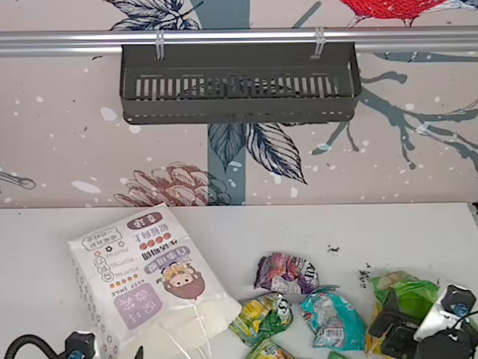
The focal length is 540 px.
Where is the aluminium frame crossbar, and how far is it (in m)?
(313, 43), 0.917 m
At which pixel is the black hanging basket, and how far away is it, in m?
(155, 86), 0.950 m
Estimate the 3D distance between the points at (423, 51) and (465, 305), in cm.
54.7
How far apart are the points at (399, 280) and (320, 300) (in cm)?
14.4
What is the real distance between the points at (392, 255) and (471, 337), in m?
0.42
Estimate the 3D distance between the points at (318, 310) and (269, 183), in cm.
34.8
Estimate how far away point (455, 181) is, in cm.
121.4
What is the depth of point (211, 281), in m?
0.96
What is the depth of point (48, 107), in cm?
106.8
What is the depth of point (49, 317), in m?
1.07
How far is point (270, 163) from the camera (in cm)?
118.7
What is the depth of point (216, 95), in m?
1.07
